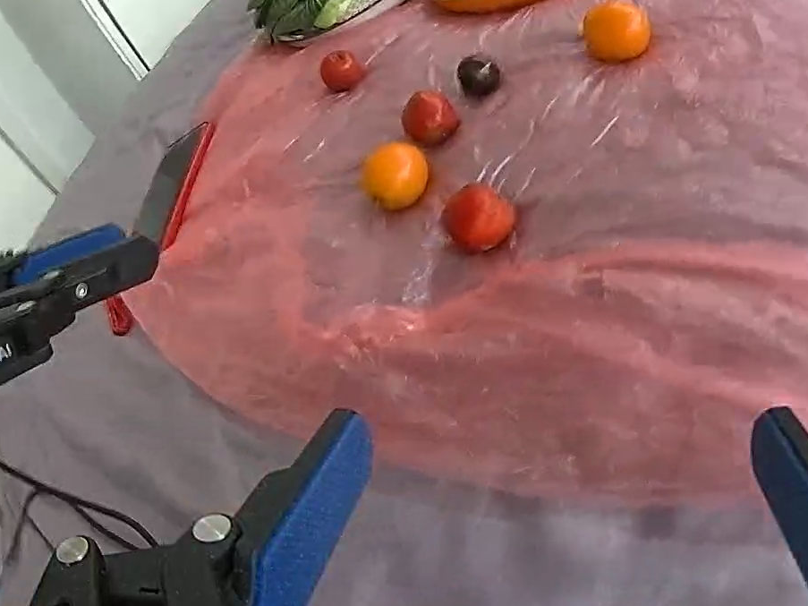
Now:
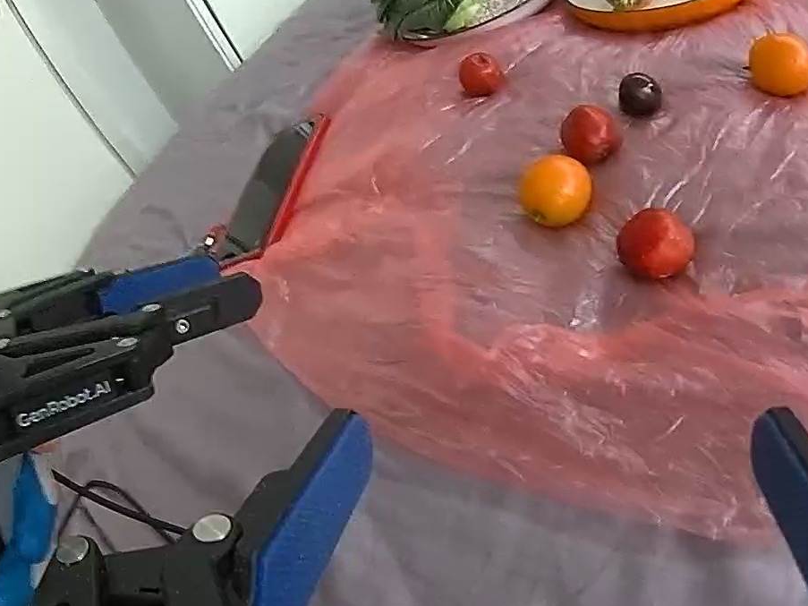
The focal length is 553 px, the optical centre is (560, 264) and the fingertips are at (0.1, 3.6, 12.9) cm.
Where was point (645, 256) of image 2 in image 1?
[465, 232]
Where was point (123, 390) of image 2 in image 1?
[23, 353]
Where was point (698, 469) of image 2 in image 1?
[504, 429]
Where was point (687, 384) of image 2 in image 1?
[494, 349]
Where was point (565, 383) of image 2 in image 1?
[388, 356]
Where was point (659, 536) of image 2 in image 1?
[475, 495]
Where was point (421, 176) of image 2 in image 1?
[283, 175]
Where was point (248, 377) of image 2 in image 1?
[146, 377]
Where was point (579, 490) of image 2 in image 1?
[403, 454]
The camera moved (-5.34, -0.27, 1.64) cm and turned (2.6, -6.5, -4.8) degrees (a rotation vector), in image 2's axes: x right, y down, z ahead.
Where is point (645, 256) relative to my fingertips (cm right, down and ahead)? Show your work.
In image 1: (465, 232)
Lens distortion: small
With the camera's turn undone = (465, 232) rotated by (-2.6, 6.5, 4.8) degrees = (531, 252)
Disparity in x = 531 - 645 = -114 px
Pixels from centre = 531 - 560 = -29 px
Depth = (focal length × move right - pixels from centre × move ahead) / disparity = (553 × (-5.34) - (-29) × 1.64) / (-114) = (-2953.02 - (-47.56)) / (-114) = -2905.46 / (-114) = 25.5 cm
Right of the camera = (x - centre x) × depth / focal length = (645 - 560) × 25.5 / 553 = 3.9 cm
Down from the camera = (y - centre y) × depth / focal length = (256 - 264) × 25.5 / 553 = -0.4 cm
From the fingertips = (right, down, depth) - fingertips = (3.9, -0.4, 25.5) - (0.1, 3.6, 12.9) = (3.8, -4.0, 12.6) cm
Would the fingertips close on that exact spot? no
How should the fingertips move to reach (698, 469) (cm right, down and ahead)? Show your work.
In image 1: (504, 429)
Lens distortion: too large to triangulate
Depth ≈ 18.7 cm
Right of the camera ≈ 5.0 cm
Down from the camera ≈ 7.5 cm
From the fingertips = (right, down, depth) - fingertips = (5.0, 7.5, 18.7) - (0.1, 3.6, 12.9) = (4.9, 3.9, 5.8) cm
Would the fingertips close on that exact spot? no
